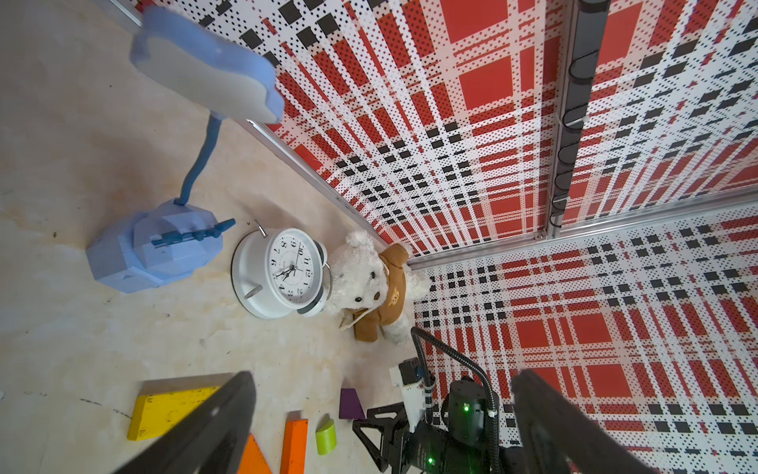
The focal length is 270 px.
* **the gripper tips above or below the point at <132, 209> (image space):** below
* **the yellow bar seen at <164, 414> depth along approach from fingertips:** 75 millimetres
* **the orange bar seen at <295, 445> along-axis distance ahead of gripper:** 126 millimetres
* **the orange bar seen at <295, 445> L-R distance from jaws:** left: 111 millimetres
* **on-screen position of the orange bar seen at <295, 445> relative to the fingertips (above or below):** below
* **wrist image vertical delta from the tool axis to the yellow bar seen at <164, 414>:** down: 142 millimetres
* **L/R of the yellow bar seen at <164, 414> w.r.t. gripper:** left
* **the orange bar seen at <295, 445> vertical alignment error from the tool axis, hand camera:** down: 288 millimetres
